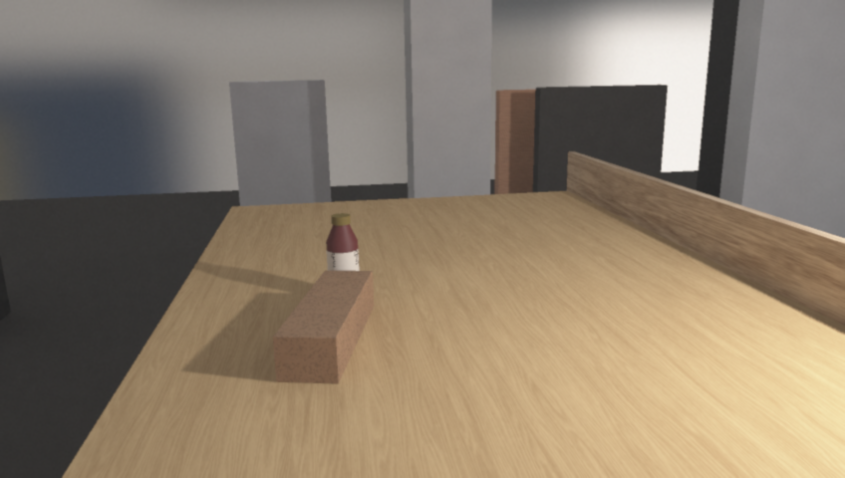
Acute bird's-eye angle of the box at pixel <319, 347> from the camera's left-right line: 85°
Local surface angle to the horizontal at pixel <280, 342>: 88°
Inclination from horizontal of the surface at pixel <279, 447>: 0°
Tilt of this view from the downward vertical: 75°
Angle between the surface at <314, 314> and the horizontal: 0°
